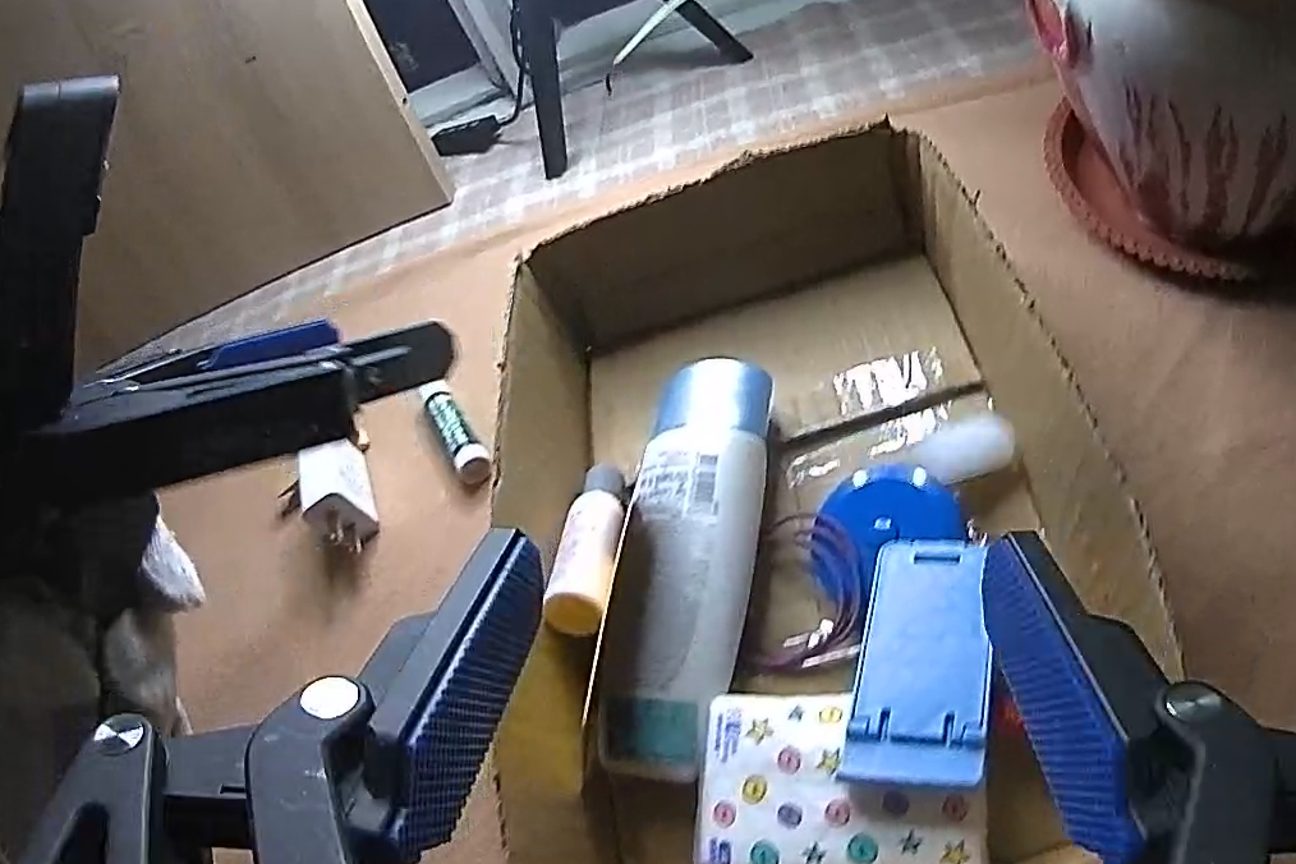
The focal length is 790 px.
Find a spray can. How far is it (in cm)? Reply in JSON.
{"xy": [693, 537], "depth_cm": 24.1}
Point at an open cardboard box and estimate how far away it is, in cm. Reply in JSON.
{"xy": [552, 320], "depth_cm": 32.4}
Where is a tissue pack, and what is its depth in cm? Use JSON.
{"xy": [833, 812], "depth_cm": 17.4}
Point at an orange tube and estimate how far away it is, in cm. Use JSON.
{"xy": [584, 550], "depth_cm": 24.3}
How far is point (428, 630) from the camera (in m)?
0.09
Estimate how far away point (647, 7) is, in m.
0.56
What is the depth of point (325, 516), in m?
0.31
